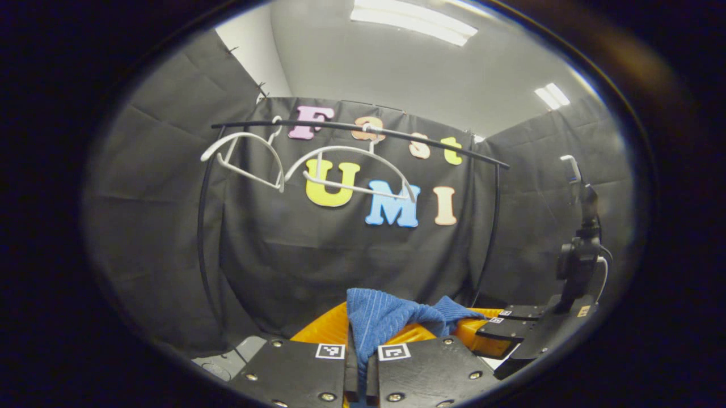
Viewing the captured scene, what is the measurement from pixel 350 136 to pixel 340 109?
0.32 m

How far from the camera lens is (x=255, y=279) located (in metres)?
0.92

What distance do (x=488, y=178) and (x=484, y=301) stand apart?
102.5cm

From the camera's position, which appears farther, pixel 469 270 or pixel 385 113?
pixel 385 113

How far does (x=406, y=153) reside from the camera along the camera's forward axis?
3.908 ft

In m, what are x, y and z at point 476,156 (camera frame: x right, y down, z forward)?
(0.370, -0.182, 0.485)

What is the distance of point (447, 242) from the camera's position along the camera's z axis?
1.06 meters

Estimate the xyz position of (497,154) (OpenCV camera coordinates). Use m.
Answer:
(1.062, -0.456, 1.082)

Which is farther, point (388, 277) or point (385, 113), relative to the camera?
point (385, 113)

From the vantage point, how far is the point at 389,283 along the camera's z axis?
102.0 centimetres

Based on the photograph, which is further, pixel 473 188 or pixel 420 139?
pixel 473 188

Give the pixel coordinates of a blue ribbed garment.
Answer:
[380, 317]

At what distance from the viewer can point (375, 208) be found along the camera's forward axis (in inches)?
42.14

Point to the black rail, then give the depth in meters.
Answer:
(425, 141), 0.466 meters

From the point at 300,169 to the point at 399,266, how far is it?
925 millimetres

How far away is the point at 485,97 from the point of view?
1.61 m

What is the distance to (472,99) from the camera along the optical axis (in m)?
1.78

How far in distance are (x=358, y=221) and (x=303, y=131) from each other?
32.45 inches

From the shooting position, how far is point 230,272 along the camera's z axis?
2.914 ft
